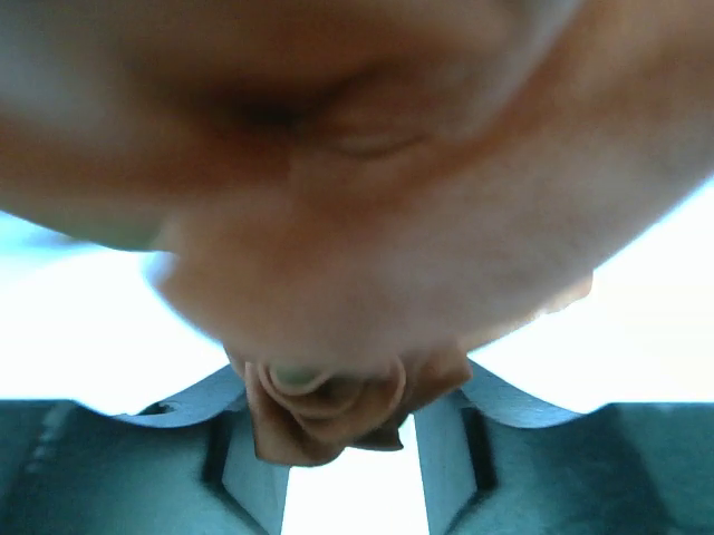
I'd like the distance from the camera to the spot at pixel <319, 407>.
Maybe 3.0 inches.
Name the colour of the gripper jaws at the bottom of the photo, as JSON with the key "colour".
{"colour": "dark grey-teal"}
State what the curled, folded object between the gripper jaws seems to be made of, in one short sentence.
It seems to be made of thin, soft petals, either real or fabric.
Estimate depth: point <499, 391>.
That's 3.3 inches.
Estimate depth: point <374, 519>.
It's 14.4 inches away.
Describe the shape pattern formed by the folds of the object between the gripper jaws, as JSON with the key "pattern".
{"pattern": "curled, overlapping layers in a spiral"}
